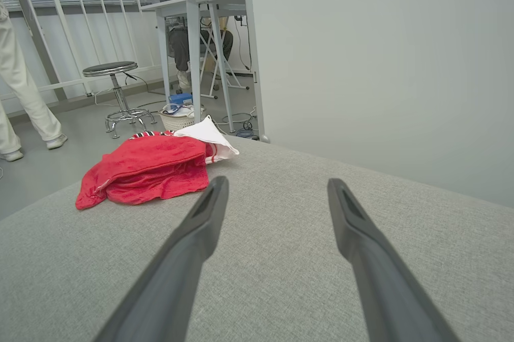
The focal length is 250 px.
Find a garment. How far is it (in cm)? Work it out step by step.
Position in the image: (147, 170)
Endpoints: (82, 180), (207, 157)
Span in the image = √((207 − 82)² + (180 − 157)²) = 127 px
True span ≈ 19.9 cm
Depth = focal length × true span ÷ span in the image = 250 × 19.9 ÷ 127 = 39.2 cm
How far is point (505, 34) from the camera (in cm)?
38.8
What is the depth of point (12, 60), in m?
1.41
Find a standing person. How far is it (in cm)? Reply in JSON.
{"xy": [6, 54], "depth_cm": 138.2}
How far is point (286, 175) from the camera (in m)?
0.39
